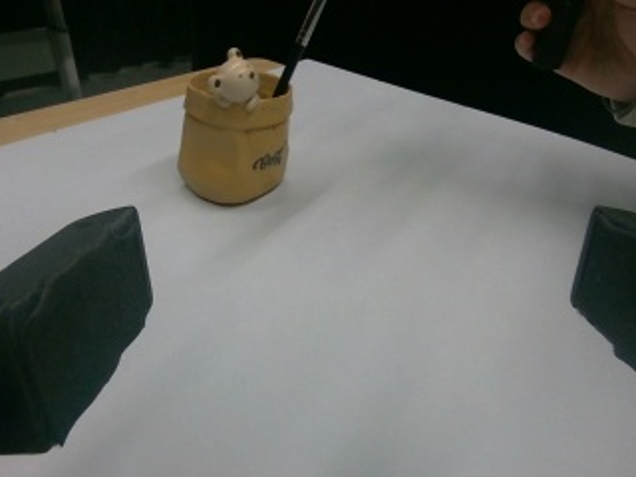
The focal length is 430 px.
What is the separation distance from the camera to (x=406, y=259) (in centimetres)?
29.7

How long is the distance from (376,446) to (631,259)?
146 millimetres

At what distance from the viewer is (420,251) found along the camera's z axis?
30.6 cm

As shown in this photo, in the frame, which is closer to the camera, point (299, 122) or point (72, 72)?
point (299, 122)

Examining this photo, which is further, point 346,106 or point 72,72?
point 72,72

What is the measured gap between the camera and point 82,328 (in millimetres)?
67

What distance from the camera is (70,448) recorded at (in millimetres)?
174

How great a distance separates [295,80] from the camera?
0.587 meters

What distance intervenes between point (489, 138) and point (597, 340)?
1.007 feet

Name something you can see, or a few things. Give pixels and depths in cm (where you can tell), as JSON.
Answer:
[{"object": "bear", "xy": [233, 78], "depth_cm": 26.4}, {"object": "pen", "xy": [301, 40]}, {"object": "pot", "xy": [235, 144], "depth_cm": 29.5}]

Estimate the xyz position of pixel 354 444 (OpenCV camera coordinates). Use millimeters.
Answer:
(16, 90, 187)

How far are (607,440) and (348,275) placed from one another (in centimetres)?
15.9

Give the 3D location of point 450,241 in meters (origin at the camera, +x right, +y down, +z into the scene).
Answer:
(0.099, 0.002, 0.321)

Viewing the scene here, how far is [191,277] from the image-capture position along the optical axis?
26.0 centimetres

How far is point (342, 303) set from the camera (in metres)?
0.256

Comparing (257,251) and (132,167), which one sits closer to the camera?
(257,251)

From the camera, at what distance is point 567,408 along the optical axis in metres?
0.213

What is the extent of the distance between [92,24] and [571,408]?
2.165m
